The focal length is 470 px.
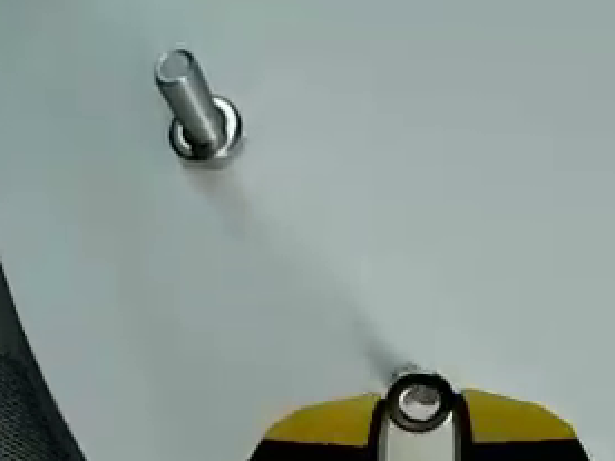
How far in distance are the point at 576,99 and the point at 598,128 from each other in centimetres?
2.2

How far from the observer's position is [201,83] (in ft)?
0.610

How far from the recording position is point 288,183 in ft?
0.754

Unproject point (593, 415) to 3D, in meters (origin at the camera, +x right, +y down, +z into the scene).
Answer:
(0.129, 0.092, 0.181)

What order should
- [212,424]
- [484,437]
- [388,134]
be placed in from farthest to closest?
[388,134] > [212,424] > [484,437]

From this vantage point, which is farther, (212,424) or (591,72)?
(591,72)

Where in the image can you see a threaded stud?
(420,401)

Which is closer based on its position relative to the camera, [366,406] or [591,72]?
[366,406]

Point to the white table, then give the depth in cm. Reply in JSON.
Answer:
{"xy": [587, 54], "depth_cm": 24.0}

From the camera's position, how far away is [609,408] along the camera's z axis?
181 mm

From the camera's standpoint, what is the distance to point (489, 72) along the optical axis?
0.241 meters

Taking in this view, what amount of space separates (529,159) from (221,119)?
0.516 feet

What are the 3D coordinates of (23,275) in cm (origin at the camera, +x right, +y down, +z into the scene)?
(-16.1, 2.8, 22.9)

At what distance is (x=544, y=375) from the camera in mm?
190

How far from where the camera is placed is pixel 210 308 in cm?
21.5

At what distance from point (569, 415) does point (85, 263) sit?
9.74 inches

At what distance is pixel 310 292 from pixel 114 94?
16.5 cm

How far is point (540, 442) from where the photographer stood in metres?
0.078

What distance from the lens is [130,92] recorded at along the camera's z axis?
10.12 inches
